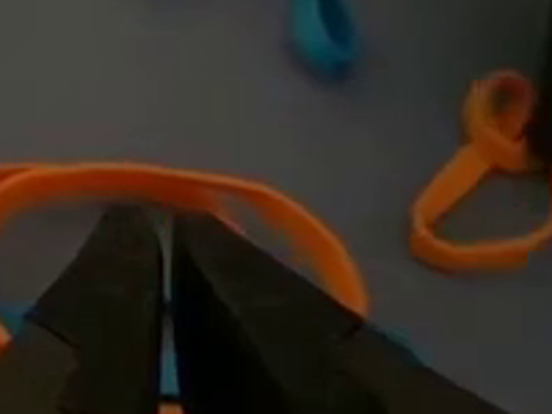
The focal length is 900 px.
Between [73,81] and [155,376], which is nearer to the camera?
[155,376]

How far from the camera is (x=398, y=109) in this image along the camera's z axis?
19.7 cm

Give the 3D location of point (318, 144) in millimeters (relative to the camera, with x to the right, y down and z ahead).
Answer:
(8, -13, 187)

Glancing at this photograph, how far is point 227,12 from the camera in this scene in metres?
0.20

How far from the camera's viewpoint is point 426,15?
21.4 cm

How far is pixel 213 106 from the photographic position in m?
0.18

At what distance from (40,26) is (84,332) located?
0.418ft

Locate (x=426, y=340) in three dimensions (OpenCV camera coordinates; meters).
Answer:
(0.025, 0.023, 0.171)

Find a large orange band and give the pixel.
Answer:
(271,216)

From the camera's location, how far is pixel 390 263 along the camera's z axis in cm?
17.7

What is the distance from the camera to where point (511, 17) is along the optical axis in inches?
8.64

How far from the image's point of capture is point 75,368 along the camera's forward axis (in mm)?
67

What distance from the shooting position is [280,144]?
185 millimetres

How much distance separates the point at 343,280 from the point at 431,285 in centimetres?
2.3

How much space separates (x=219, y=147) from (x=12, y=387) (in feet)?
0.40

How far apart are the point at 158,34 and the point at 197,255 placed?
10.9cm
